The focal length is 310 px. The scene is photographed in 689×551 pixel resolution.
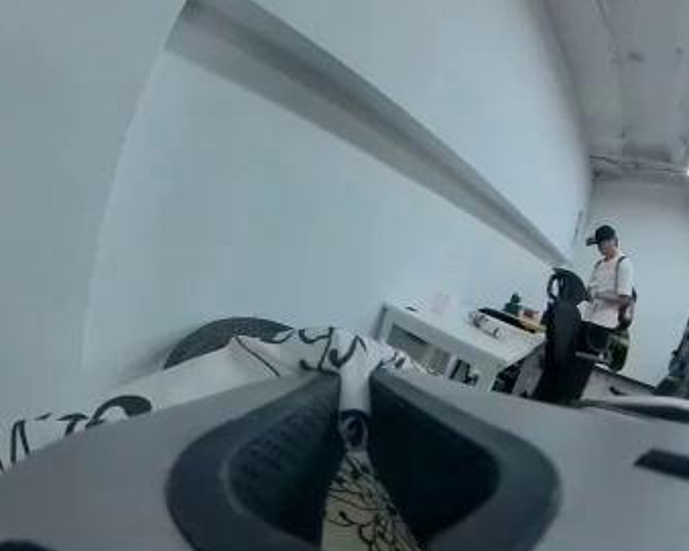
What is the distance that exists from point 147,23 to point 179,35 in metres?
0.217

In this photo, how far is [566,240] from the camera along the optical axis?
3.325 metres

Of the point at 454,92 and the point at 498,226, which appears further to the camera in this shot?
the point at 498,226

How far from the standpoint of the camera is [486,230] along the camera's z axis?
197.8cm

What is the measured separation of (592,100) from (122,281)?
414.7 cm

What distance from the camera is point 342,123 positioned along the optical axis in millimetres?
982

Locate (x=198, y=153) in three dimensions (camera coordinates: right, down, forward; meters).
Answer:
(-0.396, -0.314, 0.730)

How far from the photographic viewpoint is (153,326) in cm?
80.6

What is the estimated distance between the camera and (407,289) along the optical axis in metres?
1.537

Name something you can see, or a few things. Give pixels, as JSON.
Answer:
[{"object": "printed fabric", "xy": [368, 537]}]

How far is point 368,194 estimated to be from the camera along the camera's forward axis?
1.172m

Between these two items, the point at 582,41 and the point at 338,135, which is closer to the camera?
the point at 338,135

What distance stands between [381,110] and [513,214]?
1539mm

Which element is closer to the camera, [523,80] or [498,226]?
[523,80]

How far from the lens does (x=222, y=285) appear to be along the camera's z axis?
90.7 cm

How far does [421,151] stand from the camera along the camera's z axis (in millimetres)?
1301

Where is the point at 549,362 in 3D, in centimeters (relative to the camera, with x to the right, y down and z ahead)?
(101.0, 47.1, 137.8)

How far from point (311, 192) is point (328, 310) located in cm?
47.5
